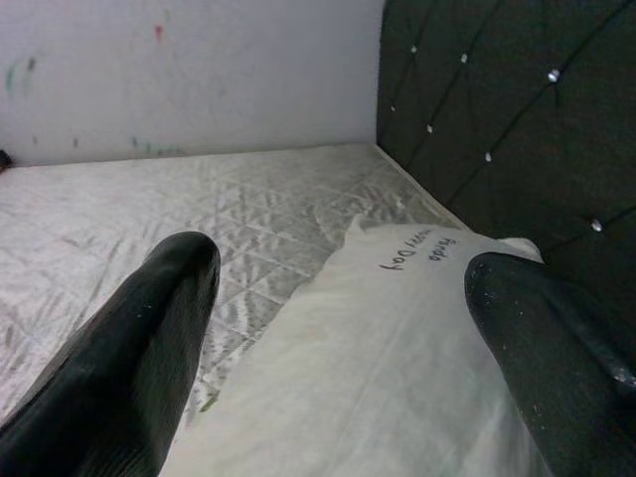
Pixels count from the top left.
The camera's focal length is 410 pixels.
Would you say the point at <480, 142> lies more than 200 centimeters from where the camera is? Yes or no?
no
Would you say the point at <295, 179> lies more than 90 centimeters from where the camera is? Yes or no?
yes
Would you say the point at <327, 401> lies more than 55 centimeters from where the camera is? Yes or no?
no
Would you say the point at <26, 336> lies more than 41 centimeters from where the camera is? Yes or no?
yes
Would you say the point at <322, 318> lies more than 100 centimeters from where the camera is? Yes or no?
no
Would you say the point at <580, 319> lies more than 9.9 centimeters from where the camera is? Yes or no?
no
